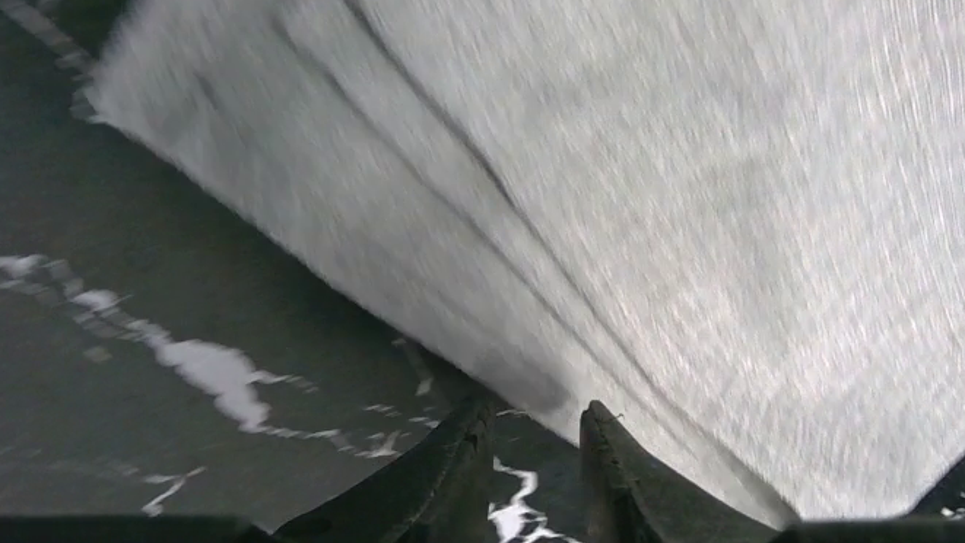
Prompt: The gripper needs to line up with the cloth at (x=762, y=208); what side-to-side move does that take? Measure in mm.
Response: right 53

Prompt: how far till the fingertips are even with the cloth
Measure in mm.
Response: 33

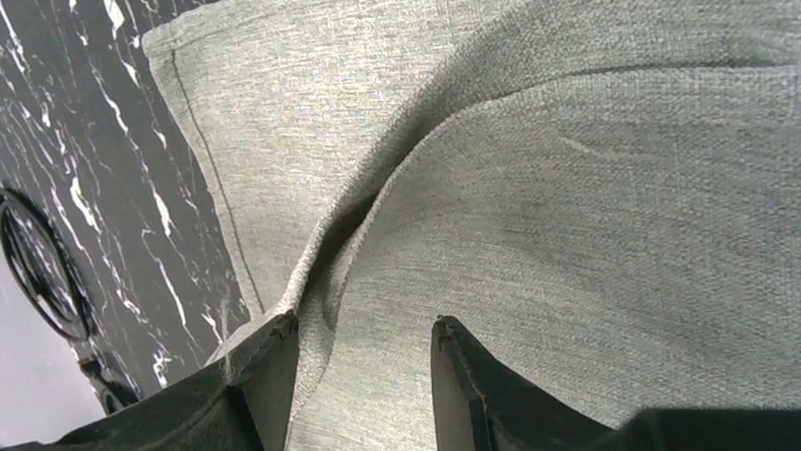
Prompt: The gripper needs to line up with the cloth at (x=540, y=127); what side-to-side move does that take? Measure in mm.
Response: right 46

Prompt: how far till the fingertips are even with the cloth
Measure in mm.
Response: 39

